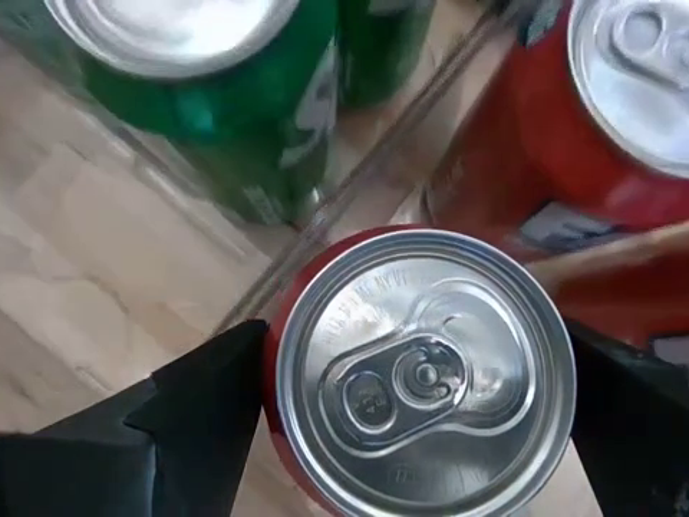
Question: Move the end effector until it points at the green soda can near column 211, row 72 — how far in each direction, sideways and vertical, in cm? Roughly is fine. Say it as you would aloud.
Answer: left by four centimetres and up by six centimetres

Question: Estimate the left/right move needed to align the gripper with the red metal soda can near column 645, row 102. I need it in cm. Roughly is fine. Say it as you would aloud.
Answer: right by five centimetres

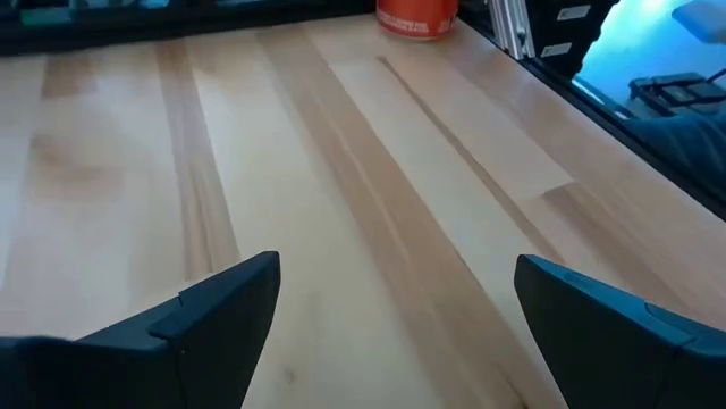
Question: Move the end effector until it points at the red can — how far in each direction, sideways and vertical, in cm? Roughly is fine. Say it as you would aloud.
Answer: right by three centimetres and up by ten centimetres

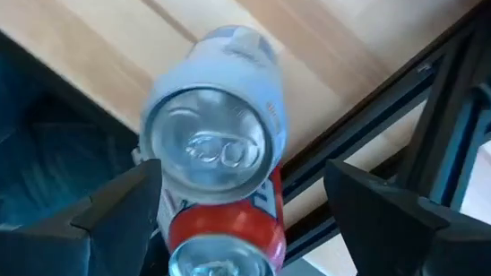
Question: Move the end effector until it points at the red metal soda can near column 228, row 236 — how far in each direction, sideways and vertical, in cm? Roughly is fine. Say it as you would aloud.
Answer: left by one centimetre and down by four centimetres

